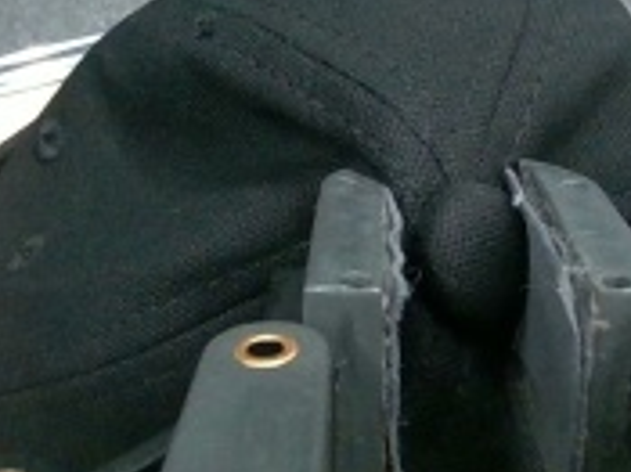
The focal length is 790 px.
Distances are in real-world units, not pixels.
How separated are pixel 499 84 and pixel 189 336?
0.063 m

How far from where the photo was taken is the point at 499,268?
0.316ft

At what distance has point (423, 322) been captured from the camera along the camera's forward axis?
0.337 feet

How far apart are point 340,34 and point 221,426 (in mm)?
83

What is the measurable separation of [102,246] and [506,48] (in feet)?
0.253

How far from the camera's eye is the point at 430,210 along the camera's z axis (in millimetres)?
103

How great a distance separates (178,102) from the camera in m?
0.140

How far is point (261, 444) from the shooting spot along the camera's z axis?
0.061 m

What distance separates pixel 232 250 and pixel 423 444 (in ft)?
0.136

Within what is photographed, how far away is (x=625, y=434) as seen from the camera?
0.078 metres

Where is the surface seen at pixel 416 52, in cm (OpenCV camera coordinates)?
(1.7, -3.0, 12.6)

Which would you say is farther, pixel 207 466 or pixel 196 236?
pixel 196 236

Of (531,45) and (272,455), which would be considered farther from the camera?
(531,45)

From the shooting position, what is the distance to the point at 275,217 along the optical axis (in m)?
0.122

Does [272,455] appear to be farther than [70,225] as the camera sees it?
No

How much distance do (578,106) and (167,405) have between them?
0.265 ft

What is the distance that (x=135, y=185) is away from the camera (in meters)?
0.144

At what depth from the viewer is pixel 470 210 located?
99 mm

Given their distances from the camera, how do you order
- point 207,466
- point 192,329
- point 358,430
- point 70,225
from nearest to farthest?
1. point 207,466
2. point 358,430
3. point 192,329
4. point 70,225

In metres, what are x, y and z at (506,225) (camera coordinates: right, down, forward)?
(0.024, -0.001, 0.098)

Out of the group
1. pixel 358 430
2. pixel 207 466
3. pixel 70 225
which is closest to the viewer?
pixel 207 466

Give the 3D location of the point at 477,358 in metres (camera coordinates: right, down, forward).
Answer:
(0.022, 0.016, 0.104)

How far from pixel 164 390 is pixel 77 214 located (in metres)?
0.041
